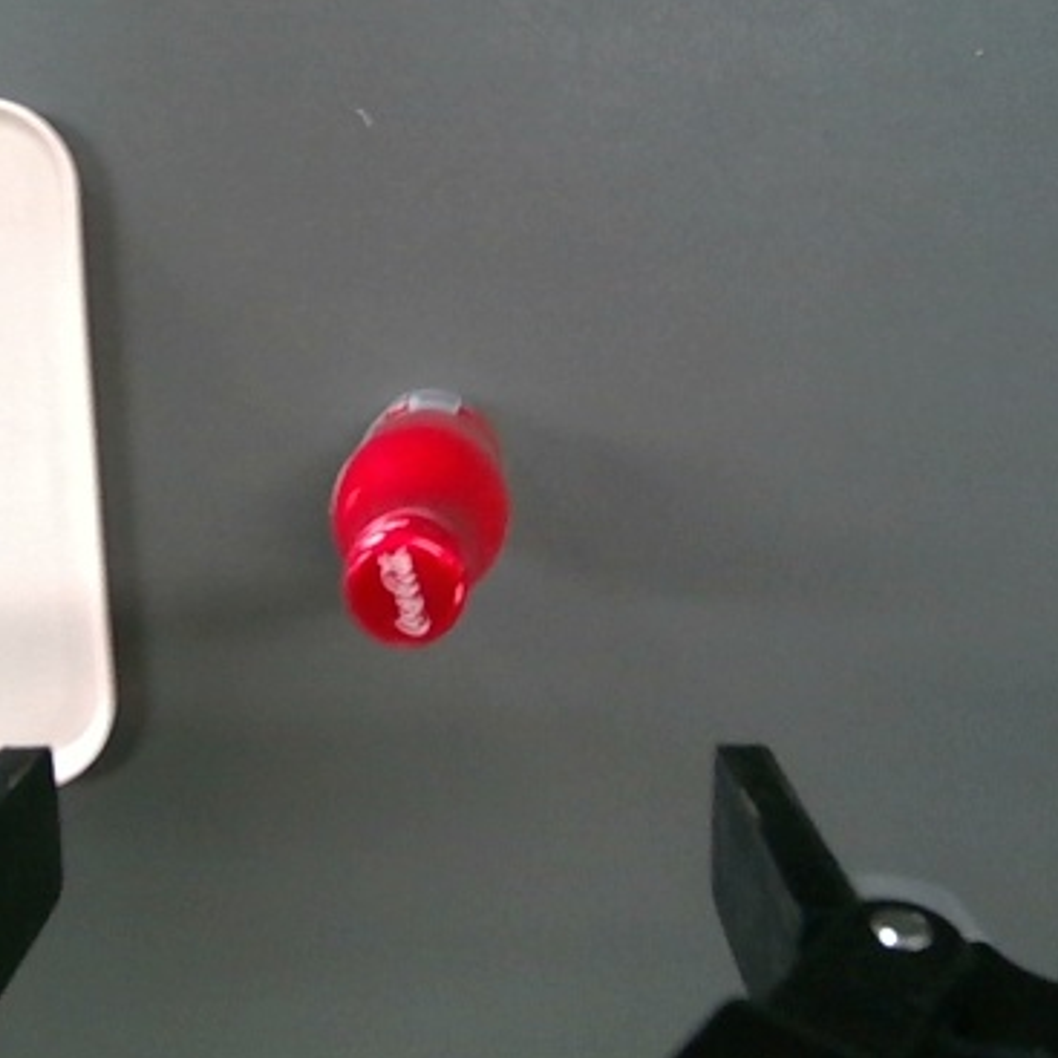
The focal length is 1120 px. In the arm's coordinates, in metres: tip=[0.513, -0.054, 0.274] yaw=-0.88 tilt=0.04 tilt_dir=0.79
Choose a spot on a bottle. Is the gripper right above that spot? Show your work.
Bottle: pixel (419, 505)
Spot straight below the gripper: (404, 587)
Error right in the image ≈ 0.004 m
Error up in the image ≈ 0.014 m
Image right, in the arm's axes = (cos(yaw), sin(yaw)) = (cos(-0.88), sin(-0.88)) = (0.637, -0.771)
Image up, in the arm's axes = (-sin(yaw), cos(yaw)) = (0.771, 0.637)
Move = error right · image right + error up · image up = 0.004 · (0.637, -0.771) + 0.014 · (0.771, 0.637) = (0.013, 0.006) m
Target = tip + move = (0.513, -0.054) + (0.013, 0.006) = (0.526, -0.048) m
Distance to move = √(0.013² + 0.006²) = 0.014 m
Lined up (within 0.02 m)? 0.014 < 0.02, so yes
